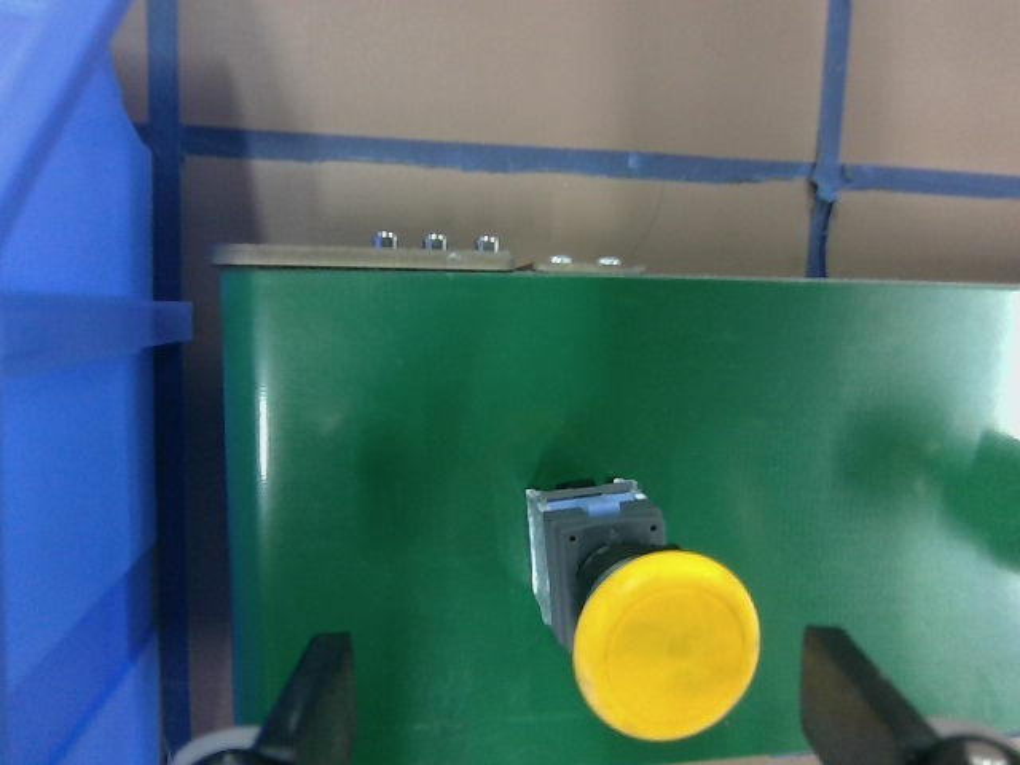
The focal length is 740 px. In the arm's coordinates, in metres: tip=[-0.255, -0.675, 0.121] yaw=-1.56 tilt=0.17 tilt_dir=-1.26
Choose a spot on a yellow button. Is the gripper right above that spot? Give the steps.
Yellow button: pixel (665, 643)
Spot straight below the gripper: (571, 650)
Offset right in the picture ≈ 0.018 m
Offset up in the picture ≈ 0.004 m
Picture right, in the arm's axes = (cos(yaw), sin(yaw)) = (cos(-1.56), sin(-1.56)) = (0.011, -1.000)
Picture up, in the arm's axes = (-sin(yaw), cos(yaw)) = (1.000, 0.011)
Move = offset right · picture right + offset up · picture up = 0.018 · (0.011, -1.000) + 0.004 · (1.000, 0.011) = (0.004, -0.018) m
New position = tip + move = (-0.255, -0.675) + (0.004, -0.018) = (-0.251, -0.693) m
Length of the move = √(0.004² + (-0.018)²) = 0.018 m
Lined up (within 0.02 m)? 0.018 < 0.02, so yes
